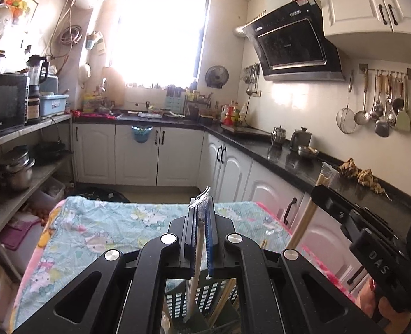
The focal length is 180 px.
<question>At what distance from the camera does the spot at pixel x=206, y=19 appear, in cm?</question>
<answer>174.4 cm</answer>
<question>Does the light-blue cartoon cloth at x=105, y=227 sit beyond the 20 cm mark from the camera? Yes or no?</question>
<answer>yes</answer>
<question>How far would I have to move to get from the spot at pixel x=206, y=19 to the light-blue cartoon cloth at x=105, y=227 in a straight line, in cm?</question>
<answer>246.6 cm</answer>
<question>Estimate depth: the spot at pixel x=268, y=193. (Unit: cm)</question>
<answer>80.7 cm</answer>
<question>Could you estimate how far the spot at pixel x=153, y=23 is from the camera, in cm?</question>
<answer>163.4 cm</answer>
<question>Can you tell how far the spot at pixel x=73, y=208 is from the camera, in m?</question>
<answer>0.453 m</answer>
